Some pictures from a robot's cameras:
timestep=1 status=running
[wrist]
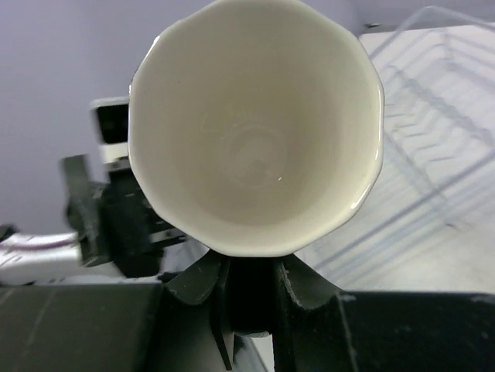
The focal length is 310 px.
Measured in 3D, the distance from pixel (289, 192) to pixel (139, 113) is 0.064 meters.
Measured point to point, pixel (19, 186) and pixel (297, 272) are 0.757 meters apart.
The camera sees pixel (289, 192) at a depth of 0.125 meters.
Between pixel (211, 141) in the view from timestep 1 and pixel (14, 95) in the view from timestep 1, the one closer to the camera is pixel (211, 141) in the view from timestep 1.
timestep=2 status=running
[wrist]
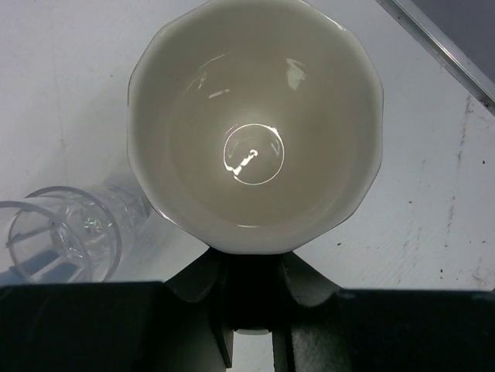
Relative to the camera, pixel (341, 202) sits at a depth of 0.099 meters.
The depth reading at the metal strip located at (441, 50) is 0.234 meters.
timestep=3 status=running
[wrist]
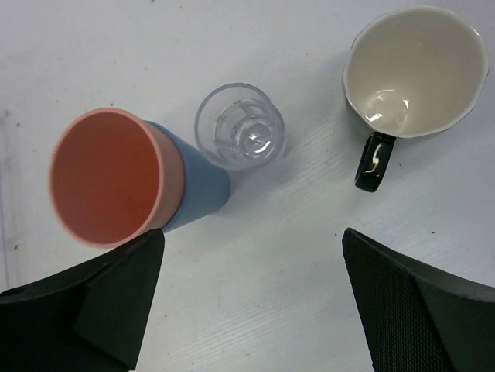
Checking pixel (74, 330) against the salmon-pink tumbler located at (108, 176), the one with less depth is pixel (74, 330).
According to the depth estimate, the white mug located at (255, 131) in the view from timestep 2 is 0.126 meters from the camera.
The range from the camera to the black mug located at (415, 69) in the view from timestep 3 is 0.230 meters.
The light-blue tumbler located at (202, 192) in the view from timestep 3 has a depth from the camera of 0.240 meters.
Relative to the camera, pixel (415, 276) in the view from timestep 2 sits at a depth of 0.253 meters.
